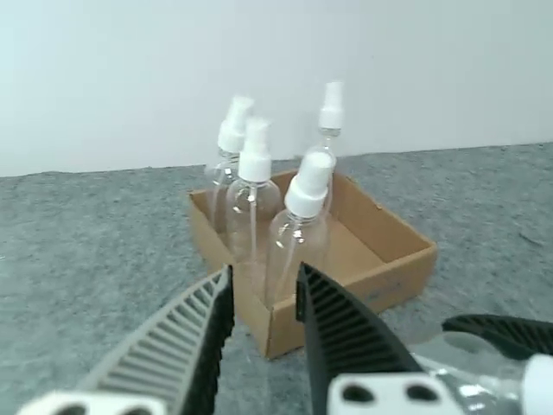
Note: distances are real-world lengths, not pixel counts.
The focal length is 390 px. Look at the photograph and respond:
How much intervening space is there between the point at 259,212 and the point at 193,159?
0.856 ft

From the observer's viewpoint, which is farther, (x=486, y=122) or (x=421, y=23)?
(x=486, y=122)

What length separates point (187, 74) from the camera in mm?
455

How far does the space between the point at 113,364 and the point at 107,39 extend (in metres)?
0.415

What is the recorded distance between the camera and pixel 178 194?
45.6 centimetres

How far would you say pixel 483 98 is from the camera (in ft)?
1.910

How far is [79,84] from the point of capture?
0.429 m

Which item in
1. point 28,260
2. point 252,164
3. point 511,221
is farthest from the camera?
point 511,221

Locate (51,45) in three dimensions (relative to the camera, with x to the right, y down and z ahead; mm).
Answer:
(-229, -168, 399)

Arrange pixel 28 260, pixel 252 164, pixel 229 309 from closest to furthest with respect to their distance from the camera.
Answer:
pixel 229 309 → pixel 252 164 → pixel 28 260

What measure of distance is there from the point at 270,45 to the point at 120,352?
1.430ft

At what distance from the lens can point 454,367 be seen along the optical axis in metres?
0.130

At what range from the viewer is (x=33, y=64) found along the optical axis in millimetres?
405

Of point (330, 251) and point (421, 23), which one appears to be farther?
point (421, 23)

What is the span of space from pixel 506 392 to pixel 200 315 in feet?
0.310

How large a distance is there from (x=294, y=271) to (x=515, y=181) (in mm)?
421

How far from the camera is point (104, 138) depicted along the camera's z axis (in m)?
0.472

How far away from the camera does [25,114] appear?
0.432 meters

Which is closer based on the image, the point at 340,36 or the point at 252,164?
the point at 252,164

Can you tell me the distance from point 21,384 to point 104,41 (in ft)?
1.085

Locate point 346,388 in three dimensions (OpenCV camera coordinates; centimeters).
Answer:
(1.3, 3.3, 7.4)

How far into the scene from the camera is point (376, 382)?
7.4 cm

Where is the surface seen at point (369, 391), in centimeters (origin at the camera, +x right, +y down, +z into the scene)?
(1.7, 3.4, 7.3)
